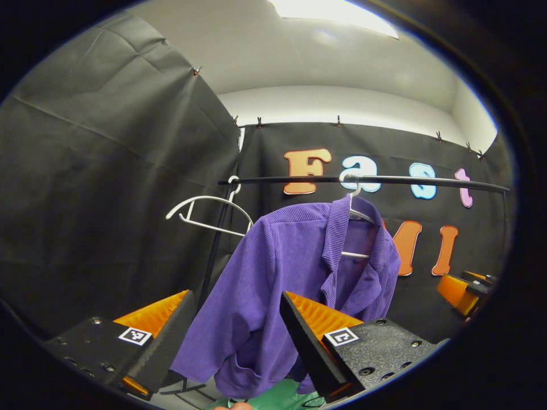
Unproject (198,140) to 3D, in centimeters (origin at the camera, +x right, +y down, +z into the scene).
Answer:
(-33.1, -34.2, 73.4)

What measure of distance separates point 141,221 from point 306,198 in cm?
74.9

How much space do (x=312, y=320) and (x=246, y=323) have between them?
0.679 ft

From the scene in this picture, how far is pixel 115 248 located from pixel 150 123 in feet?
1.565

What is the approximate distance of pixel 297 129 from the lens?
1113 mm

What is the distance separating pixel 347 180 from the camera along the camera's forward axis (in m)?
0.364

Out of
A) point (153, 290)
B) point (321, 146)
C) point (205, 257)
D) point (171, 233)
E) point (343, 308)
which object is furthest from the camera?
point (321, 146)

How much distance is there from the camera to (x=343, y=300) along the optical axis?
320 mm

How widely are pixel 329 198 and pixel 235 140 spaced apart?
0.723 metres

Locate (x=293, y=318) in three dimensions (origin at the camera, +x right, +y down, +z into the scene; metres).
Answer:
(0.018, 0.088, 0.103)

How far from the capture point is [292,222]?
314 mm

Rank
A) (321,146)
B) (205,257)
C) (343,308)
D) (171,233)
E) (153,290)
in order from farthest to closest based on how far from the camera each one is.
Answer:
(321,146) > (205,257) > (171,233) > (153,290) > (343,308)

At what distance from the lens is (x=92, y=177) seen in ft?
0.912

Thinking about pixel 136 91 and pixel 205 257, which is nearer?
pixel 136 91

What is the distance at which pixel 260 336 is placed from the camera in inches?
9.50

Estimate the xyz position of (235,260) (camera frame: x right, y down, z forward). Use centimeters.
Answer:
(-6.2, 10.7, 28.8)

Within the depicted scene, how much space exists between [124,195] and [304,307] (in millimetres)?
533

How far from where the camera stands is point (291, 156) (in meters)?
1.046

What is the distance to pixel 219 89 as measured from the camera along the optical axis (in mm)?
2153

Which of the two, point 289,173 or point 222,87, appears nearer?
point 289,173

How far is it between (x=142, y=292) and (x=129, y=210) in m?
0.303

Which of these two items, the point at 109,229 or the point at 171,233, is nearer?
the point at 109,229

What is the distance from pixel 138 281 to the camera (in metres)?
0.391
